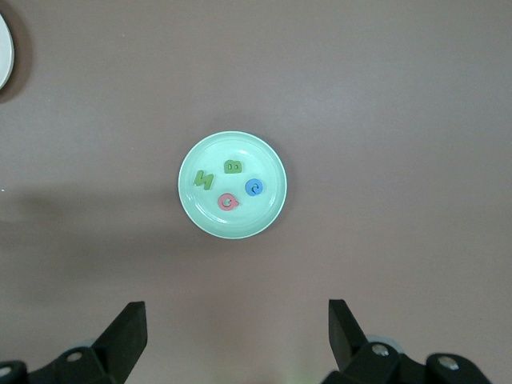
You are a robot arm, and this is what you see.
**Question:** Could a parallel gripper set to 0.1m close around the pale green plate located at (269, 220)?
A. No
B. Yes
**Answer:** A

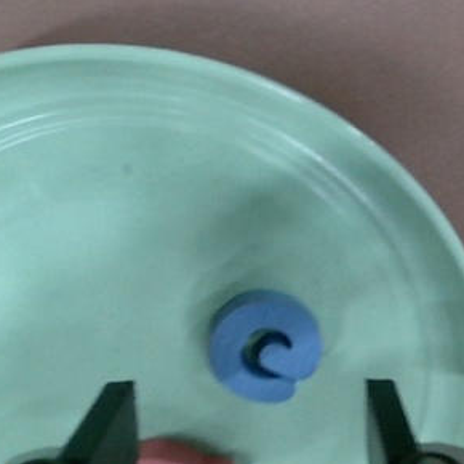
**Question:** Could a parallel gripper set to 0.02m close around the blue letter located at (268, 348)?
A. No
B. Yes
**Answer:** A

